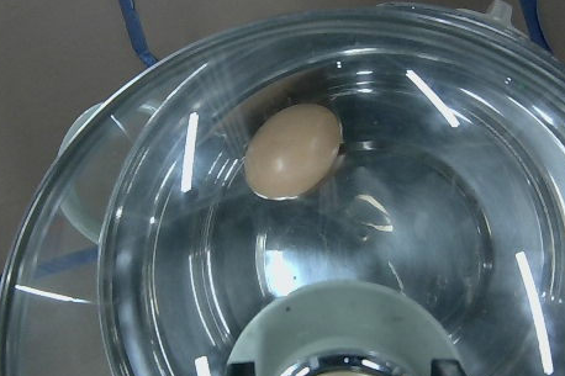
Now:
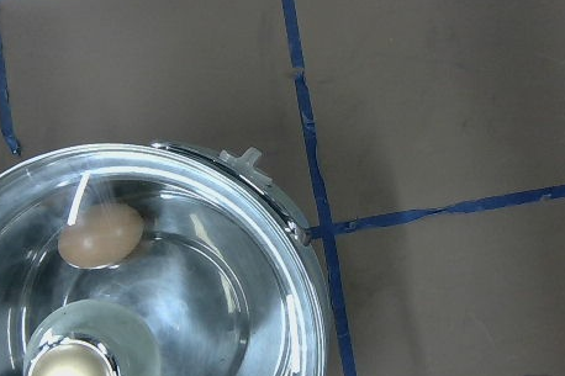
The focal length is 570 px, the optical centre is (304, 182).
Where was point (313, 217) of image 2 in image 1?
hidden
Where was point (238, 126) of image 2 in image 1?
out of view
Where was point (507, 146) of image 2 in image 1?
out of view
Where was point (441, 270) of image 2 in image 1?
out of view
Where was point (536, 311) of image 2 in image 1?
out of view
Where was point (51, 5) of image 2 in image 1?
out of view
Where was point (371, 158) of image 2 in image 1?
out of view
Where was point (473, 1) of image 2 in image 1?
out of view
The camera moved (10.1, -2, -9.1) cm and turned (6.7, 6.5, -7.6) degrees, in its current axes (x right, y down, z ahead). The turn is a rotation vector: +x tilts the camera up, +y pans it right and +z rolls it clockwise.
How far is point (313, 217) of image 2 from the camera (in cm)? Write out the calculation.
Match in image 1: hidden, so can't triangulate
Depth by eye ≈ 45.4 cm
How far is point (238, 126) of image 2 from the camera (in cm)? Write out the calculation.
Match in image 1: out of view, so can't triangulate
Depth by eye ≈ 45.9 cm
